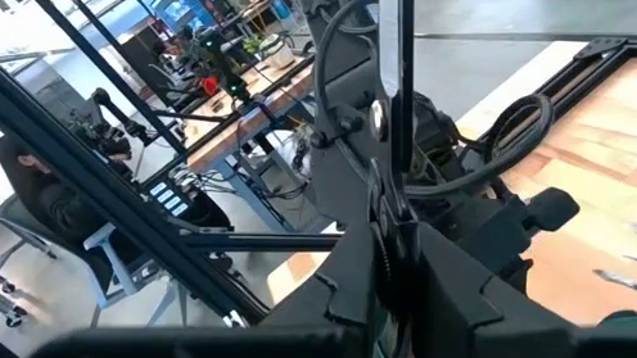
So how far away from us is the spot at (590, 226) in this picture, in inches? 18.2 in
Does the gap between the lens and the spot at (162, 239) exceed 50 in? No
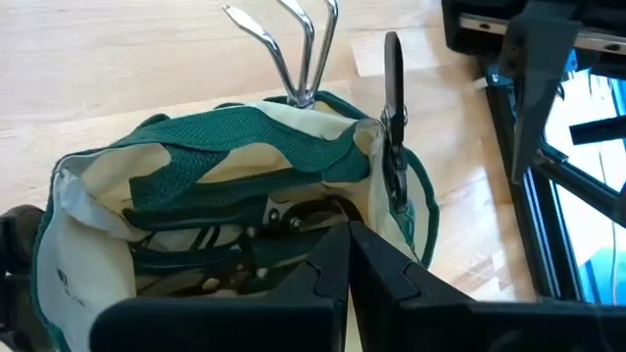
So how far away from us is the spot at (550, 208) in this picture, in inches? 16.0 in
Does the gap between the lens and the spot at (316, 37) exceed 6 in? Yes
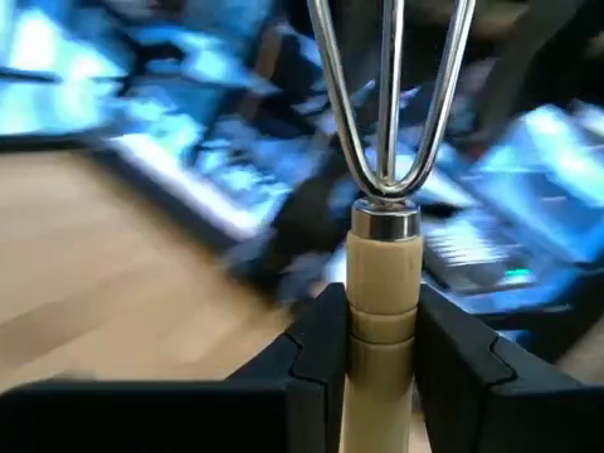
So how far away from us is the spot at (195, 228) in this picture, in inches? 26.4 in
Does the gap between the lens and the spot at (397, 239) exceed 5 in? No
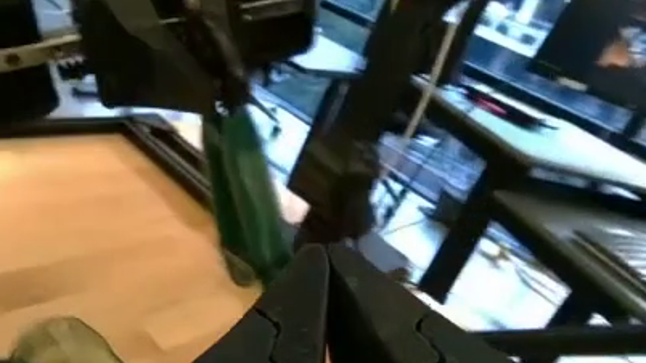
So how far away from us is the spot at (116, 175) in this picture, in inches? 26.0 in
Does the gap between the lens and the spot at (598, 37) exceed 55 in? No
